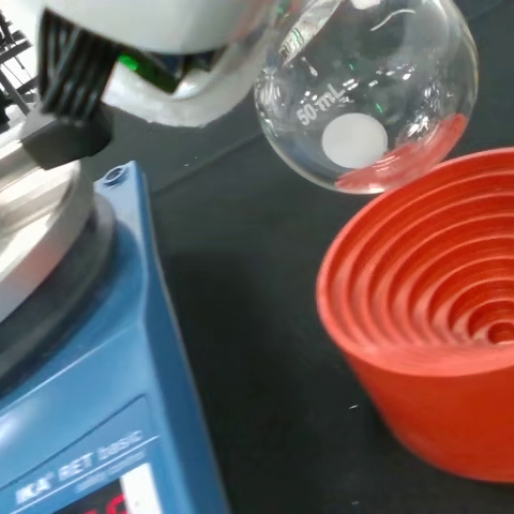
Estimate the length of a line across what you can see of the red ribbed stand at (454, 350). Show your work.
Actual span ≈ 10.1 cm
Edge pixels: (454, 160), (454, 472)
Span in pixels = 472 − 160 = 312 px
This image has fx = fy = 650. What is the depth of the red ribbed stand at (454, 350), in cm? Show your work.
Depth = focal length × actual span / span in pixels = 650 × 10.1 / 312 = 21.0 cm
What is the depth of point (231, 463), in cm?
24.0
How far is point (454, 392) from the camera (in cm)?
16.7
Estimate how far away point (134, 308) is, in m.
0.233
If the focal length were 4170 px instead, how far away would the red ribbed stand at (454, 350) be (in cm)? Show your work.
Depth = focal length × actual span / span in pixels = 4170 × 10.1 / 312 = 135.0 cm
